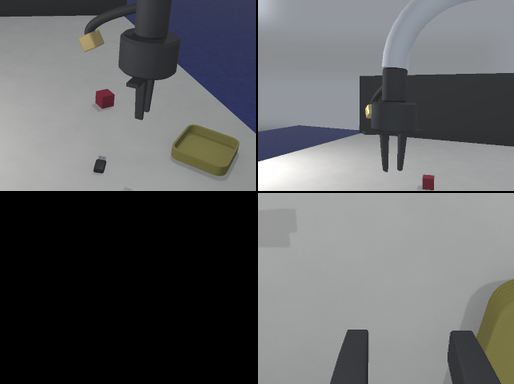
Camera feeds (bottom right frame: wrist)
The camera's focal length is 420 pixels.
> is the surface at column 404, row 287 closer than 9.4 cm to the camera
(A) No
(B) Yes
(A)
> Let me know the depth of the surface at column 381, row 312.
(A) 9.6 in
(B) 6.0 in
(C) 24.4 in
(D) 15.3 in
(A)
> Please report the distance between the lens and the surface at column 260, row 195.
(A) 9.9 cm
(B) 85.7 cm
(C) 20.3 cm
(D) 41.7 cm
(C)
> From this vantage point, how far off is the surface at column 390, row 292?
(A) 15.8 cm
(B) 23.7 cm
(B)
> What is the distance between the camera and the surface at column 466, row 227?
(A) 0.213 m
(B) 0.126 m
(A)
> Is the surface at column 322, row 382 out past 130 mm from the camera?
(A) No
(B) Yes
(B)
